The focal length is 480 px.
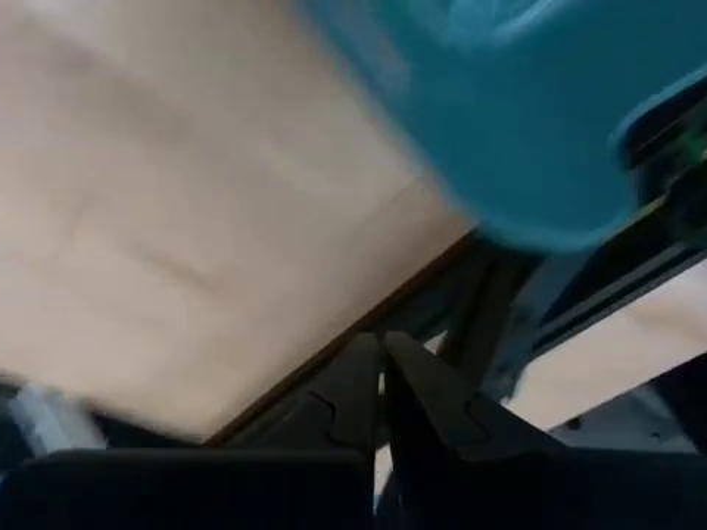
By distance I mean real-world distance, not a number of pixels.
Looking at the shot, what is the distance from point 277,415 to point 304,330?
0.063 metres

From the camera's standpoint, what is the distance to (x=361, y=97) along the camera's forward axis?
16.2cm

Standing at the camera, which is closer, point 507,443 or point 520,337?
point 507,443

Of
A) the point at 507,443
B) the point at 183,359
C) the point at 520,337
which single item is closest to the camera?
the point at 507,443

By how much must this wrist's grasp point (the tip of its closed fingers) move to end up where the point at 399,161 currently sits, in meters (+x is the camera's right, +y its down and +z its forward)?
(0.011, -0.058, 0.070)

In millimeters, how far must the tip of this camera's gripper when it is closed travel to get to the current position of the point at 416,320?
110

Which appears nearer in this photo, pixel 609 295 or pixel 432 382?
pixel 432 382

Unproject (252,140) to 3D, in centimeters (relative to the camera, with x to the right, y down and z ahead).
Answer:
(-3.6, -4.4, 16.8)

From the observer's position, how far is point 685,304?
25.0 cm

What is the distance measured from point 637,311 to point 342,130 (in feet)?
0.608

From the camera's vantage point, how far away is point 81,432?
260mm

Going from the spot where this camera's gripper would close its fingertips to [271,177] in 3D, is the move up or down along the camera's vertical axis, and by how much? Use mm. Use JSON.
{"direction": "up", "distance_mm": 52}

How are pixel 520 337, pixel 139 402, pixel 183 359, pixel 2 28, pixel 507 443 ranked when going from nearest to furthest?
pixel 507 443 < pixel 2 28 < pixel 520 337 < pixel 183 359 < pixel 139 402

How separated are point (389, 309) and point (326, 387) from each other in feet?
0.501

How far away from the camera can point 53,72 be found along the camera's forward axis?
146mm

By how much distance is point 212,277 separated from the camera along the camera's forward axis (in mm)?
209

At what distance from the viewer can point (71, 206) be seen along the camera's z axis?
178mm

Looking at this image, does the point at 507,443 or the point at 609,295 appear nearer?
the point at 507,443

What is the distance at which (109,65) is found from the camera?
146 millimetres

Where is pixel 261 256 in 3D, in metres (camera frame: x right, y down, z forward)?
(-0.040, -0.003, 0.204)

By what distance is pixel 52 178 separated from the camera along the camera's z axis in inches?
6.66

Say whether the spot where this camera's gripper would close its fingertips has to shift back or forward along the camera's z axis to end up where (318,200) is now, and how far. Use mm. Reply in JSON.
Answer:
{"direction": "forward", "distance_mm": 78}

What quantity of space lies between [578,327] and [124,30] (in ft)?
0.713

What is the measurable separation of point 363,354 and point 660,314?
229 mm

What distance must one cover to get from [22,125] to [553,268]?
0.198 metres

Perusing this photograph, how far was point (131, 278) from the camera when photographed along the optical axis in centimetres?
20.5

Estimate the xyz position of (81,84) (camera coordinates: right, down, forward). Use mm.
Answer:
(-88, -58, 149)
